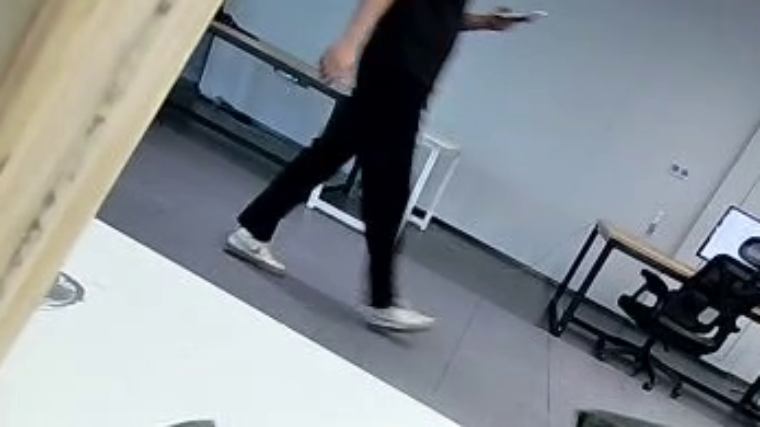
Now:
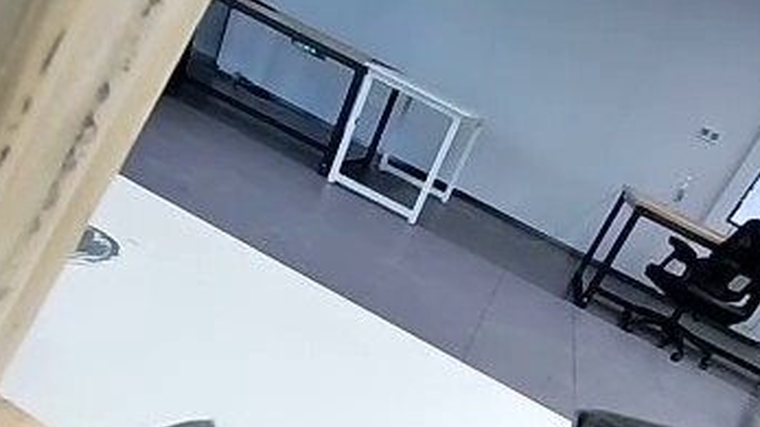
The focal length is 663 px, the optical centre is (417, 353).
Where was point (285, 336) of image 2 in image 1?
[245, 383]
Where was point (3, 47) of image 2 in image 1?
out of view
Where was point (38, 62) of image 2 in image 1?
out of view
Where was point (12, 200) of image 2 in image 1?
out of view
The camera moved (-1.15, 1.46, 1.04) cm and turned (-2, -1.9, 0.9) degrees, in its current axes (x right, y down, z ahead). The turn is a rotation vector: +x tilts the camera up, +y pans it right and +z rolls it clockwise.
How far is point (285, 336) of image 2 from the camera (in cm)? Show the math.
Same point in image 1: (245, 383)
Lens distortion: small
Without the rotation = (245, 383) rotated by (2, 1.9, -0.9) degrees = (269, 362)
Disparity in y = 362 − 336 = 26 px
Pixels from centre = 362 − 353 = 9 px
Depth = (focal length × move down − pixels from centre × move ahead) / disparity = (663 × 1.46 − 9 × 1.04) / 26 = (967.98 − 9.36) / 26 = 958.62 / 26 = 36.9 cm
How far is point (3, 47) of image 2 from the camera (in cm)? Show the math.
Same point in image 1: out of view, so can't triangulate
Depth by eye ≈ 11.1 cm
